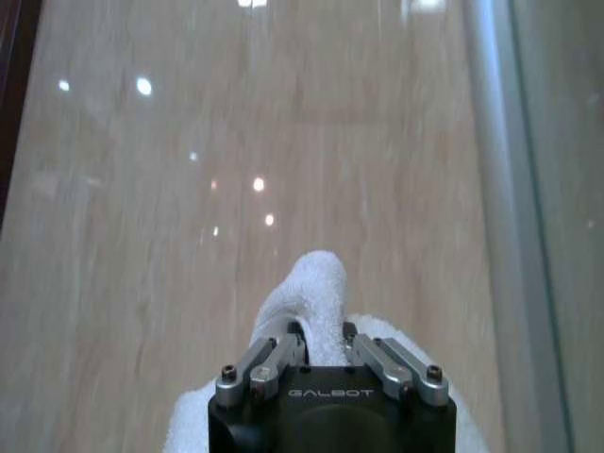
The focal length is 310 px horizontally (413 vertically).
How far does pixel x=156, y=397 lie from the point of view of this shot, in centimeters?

32.6 centimeters

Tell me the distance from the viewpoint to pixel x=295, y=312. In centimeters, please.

20.2 centimeters

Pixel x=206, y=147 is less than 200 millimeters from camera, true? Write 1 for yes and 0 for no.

0

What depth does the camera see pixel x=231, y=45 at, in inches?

15.6 inches

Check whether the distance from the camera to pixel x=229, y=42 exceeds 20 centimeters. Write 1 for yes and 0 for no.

1

